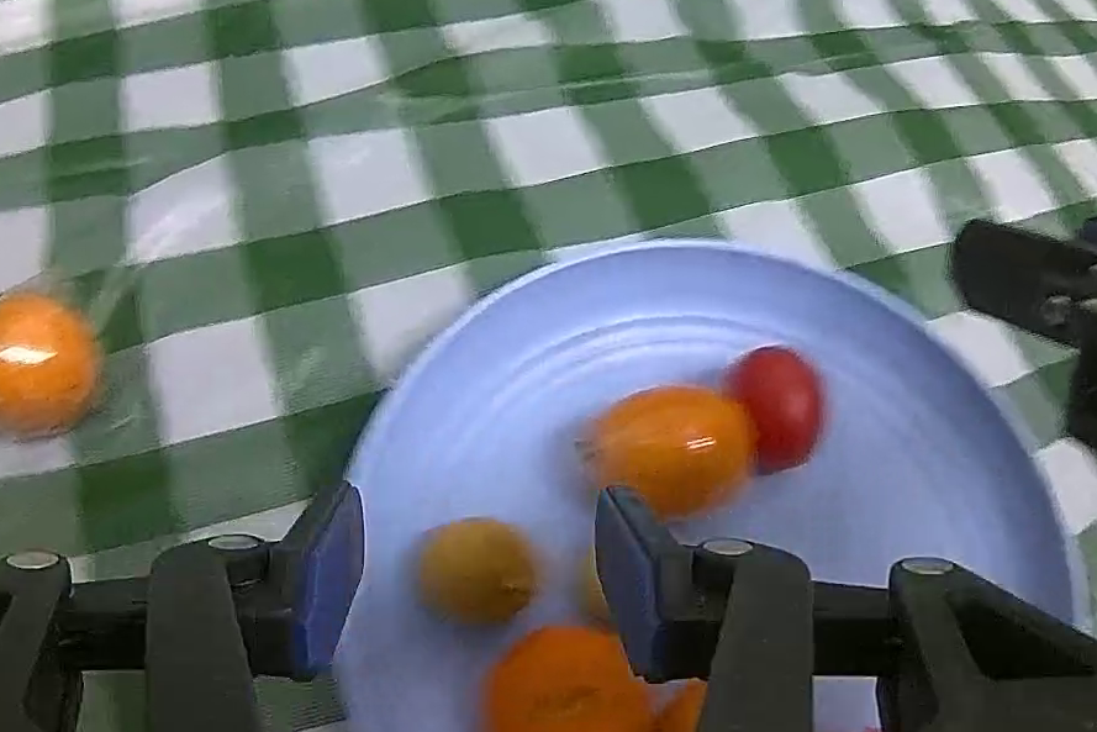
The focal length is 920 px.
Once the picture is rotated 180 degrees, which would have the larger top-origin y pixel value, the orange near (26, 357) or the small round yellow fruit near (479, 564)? the orange
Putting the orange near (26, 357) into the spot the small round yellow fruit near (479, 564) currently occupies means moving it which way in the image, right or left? right
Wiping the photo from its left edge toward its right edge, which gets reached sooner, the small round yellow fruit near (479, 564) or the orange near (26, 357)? the orange
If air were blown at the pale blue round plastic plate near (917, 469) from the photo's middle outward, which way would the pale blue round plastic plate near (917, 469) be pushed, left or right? right
